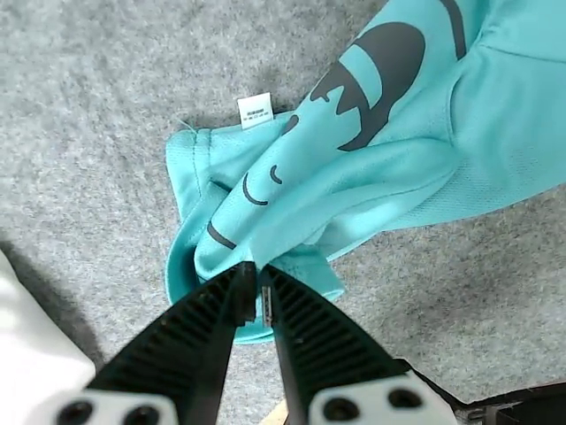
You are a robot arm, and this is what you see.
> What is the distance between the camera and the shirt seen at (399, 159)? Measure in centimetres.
Approximately 16.8 cm.
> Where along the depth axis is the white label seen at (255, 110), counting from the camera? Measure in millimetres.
About 181 mm.
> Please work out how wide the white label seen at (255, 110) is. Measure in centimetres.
About 1.5 cm, judging by the image.
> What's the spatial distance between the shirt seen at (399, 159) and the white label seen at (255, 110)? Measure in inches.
I get 2.6 in.
